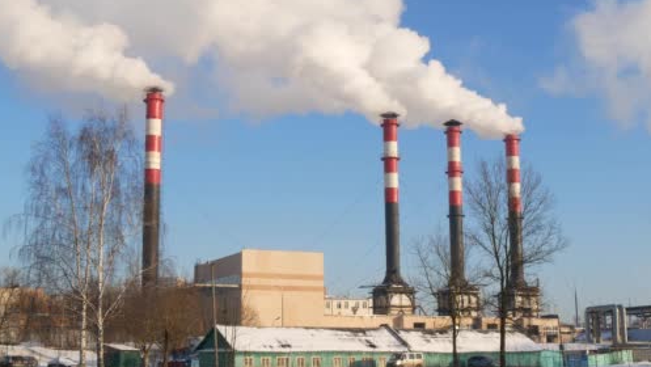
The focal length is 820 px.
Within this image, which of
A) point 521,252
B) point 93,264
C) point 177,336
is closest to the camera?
point 93,264

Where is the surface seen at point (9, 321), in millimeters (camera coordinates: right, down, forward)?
(-27286, 11955, 71718)

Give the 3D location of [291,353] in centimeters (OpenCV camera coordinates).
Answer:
(-228, 1135, 5502)

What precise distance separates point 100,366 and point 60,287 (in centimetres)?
342

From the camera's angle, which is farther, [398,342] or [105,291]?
[398,342]

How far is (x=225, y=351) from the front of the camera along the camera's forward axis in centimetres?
5218

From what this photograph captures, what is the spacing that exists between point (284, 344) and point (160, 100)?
1244 inches

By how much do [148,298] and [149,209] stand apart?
65.0ft

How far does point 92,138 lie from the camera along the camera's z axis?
101ft

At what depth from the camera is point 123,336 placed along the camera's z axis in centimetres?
7128

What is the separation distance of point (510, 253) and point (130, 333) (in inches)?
1359

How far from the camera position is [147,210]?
3536cm

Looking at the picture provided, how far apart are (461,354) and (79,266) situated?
3696 centimetres

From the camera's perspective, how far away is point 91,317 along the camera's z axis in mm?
31748

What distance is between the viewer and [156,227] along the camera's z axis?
1502 inches

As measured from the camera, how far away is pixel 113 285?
31858 millimetres

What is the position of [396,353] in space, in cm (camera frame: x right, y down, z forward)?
(498, 1195, 5778)

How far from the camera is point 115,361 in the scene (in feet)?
198

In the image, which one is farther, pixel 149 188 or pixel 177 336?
pixel 149 188

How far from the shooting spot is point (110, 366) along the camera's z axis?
2376 inches

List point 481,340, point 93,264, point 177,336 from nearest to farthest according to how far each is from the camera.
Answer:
point 93,264, point 177,336, point 481,340

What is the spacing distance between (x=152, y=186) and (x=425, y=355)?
30.0 m

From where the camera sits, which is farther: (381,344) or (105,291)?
(381,344)
